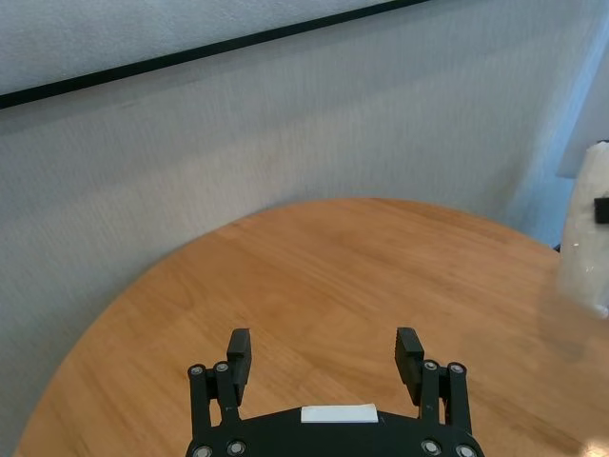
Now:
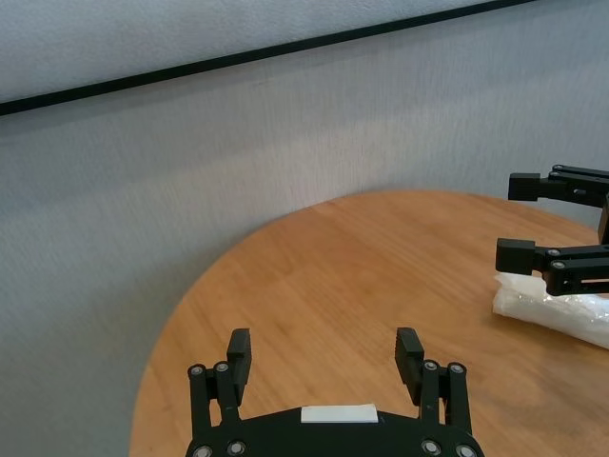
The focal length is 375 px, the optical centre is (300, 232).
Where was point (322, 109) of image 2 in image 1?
[206, 127]
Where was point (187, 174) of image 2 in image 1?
[59, 213]
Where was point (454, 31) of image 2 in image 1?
[333, 39]
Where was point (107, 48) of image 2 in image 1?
out of view
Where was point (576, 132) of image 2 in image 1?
[464, 129]
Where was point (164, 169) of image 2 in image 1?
[26, 211]
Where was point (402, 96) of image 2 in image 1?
[291, 107]
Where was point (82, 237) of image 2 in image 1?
out of view
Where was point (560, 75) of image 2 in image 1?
[441, 77]
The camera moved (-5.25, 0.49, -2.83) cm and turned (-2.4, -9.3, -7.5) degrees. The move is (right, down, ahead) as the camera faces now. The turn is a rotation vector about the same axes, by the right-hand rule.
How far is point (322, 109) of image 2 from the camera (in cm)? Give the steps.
In image 1: (206, 127)
Lens distortion: small
With the camera's turn undone = (206, 127) rotated by (2.4, 9.3, 7.5) degrees = (283, 105)
Shift in x = 283 - 322 = -39 px
Pixels from centre = 283 - 300 = -17 px
Depth = (focal length × move right - pixels from centre × move ahead) / shift = (375 × (-5.25) - (-17) × (-2.83)) / (-39) = (-1968.75 - 48.11) / (-39) = -2016.86 / (-39) = 51.7 cm
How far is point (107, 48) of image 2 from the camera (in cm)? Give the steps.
In image 1: out of view, so can't triangulate
Depth by eye ≈ 37.6 cm
